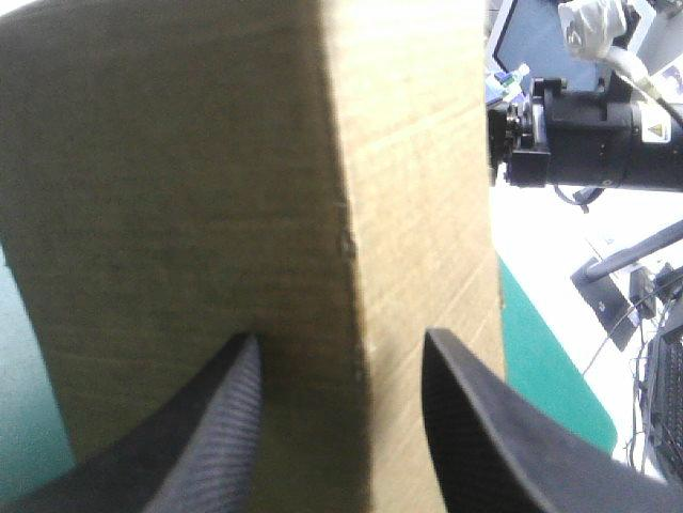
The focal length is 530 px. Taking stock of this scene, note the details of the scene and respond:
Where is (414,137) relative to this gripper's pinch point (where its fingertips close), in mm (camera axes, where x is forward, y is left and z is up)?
(10, -17, 54)

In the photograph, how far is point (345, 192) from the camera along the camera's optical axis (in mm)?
100

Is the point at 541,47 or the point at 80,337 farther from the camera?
the point at 541,47

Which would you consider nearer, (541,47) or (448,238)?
(448,238)

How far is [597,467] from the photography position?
67mm

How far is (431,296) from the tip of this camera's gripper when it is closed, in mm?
36

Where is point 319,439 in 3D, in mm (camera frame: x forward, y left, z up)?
(119, 4, -47)

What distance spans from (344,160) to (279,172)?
1.3 cm

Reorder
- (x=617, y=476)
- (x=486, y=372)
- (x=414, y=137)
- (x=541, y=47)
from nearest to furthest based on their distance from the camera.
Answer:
(x=617, y=476)
(x=486, y=372)
(x=414, y=137)
(x=541, y=47)

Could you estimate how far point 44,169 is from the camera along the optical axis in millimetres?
132

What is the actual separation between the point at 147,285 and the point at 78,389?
0.051 metres

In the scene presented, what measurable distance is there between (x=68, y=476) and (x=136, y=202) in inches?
2.67

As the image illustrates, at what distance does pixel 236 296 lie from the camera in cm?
11.7

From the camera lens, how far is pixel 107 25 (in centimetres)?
11.0

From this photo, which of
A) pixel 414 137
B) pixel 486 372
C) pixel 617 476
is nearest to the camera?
pixel 617 476

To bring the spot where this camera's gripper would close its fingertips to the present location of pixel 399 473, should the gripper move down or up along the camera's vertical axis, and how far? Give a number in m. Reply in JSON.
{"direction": "down", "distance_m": 0.028}

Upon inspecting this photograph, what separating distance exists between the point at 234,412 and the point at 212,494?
0.015 m

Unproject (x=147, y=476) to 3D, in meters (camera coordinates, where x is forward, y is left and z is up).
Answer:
(0.066, 0.023, -0.030)

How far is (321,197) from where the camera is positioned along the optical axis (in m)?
0.101

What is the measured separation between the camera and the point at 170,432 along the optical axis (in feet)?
0.253

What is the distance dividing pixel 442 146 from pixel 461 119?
0.020 metres

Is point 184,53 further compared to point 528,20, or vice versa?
point 528,20

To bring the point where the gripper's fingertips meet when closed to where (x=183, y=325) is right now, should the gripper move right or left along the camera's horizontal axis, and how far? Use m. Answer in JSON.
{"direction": "left", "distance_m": 0.039}

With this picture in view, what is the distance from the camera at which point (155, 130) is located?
11.3 cm

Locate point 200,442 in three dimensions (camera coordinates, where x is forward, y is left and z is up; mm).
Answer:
(74, 19, -30)

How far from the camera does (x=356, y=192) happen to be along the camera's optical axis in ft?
0.342

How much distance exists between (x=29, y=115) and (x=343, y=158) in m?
0.082
